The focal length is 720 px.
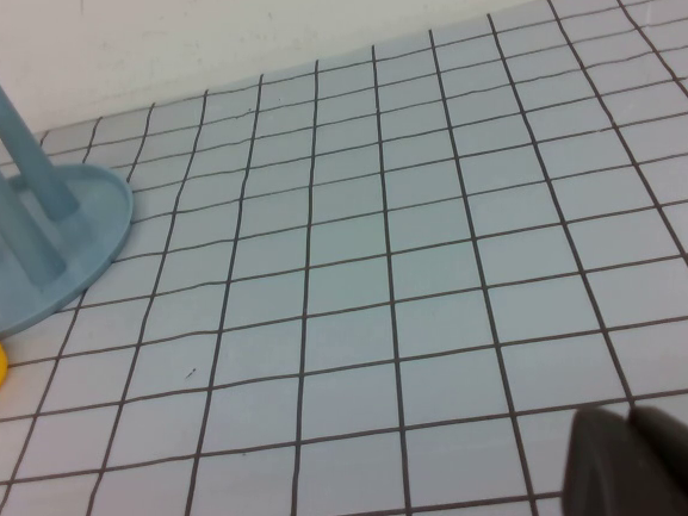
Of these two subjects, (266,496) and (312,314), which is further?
(312,314)

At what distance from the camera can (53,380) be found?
0.405 m

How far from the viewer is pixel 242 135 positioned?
555mm

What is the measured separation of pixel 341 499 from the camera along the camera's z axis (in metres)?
0.318

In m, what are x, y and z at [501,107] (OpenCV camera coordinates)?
(0.110, -0.105, 0.509)

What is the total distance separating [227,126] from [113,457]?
29.3 centimetres

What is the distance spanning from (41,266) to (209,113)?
0.202 meters

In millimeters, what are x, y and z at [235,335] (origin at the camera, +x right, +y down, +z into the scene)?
(-61, 44, 402)

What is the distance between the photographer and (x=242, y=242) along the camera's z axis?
1.511 feet

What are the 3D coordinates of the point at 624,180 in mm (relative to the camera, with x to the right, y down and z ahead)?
(164, -45, 430)

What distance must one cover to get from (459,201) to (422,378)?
13.4 cm

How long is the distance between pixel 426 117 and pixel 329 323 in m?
0.198

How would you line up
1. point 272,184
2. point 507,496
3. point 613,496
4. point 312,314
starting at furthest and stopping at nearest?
1. point 272,184
2. point 312,314
3. point 507,496
4. point 613,496

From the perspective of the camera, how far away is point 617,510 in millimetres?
86

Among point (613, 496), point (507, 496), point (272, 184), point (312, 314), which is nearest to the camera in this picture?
point (613, 496)

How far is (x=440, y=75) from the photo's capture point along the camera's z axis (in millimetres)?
556

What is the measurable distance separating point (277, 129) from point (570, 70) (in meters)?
0.217

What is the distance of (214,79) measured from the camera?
2.001ft

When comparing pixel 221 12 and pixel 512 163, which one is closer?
pixel 512 163

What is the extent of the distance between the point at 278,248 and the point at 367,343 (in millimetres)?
102

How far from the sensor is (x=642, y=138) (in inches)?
17.85

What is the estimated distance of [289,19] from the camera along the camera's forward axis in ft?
1.916
